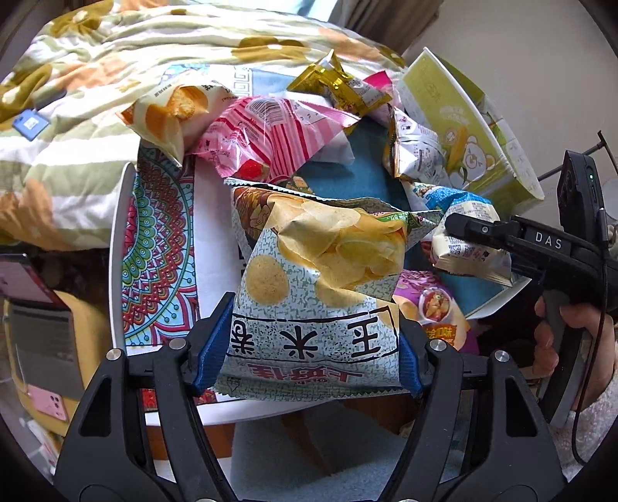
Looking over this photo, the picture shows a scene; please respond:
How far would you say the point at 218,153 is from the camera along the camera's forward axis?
168 mm

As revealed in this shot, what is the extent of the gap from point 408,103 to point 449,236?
0.351 m

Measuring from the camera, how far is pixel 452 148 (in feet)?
0.978

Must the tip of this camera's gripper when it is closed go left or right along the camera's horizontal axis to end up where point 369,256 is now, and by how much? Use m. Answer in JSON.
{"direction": "right", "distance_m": 0.023}

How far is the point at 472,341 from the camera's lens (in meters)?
0.153

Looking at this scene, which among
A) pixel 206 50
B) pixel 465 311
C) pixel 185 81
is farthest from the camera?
pixel 206 50

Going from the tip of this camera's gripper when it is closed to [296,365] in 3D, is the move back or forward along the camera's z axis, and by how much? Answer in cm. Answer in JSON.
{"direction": "back", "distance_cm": 5.1}

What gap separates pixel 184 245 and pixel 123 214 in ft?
0.195

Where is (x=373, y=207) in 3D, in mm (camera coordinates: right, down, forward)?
(29, -14, 103)

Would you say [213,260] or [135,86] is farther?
[135,86]

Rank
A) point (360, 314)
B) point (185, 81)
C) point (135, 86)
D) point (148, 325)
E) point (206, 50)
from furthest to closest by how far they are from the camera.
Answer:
point (206, 50) > point (135, 86) > point (185, 81) > point (148, 325) > point (360, 314)

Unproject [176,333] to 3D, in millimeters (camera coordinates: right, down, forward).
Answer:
(-100, 73, 149)

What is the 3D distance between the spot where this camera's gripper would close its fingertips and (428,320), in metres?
0.088

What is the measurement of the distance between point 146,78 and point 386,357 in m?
0.740

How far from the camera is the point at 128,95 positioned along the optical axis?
1.254 ft

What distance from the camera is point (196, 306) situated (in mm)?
167

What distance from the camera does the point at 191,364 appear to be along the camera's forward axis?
0.063m

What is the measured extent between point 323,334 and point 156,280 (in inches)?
5.88

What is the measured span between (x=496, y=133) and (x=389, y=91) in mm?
374

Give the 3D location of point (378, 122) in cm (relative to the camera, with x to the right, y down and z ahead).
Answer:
(11.2, -18.4, 33.8)

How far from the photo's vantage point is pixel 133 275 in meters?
0.140

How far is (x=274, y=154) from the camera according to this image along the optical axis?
0.172 meters

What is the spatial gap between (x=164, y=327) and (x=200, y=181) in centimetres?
13.4

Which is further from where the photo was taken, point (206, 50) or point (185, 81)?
point (206, 50)

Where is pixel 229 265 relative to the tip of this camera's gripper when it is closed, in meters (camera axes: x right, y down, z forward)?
(-0.066, -0.011, 0.058)

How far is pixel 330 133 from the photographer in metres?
0.173

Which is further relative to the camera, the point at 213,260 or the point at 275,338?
the point at 213,260
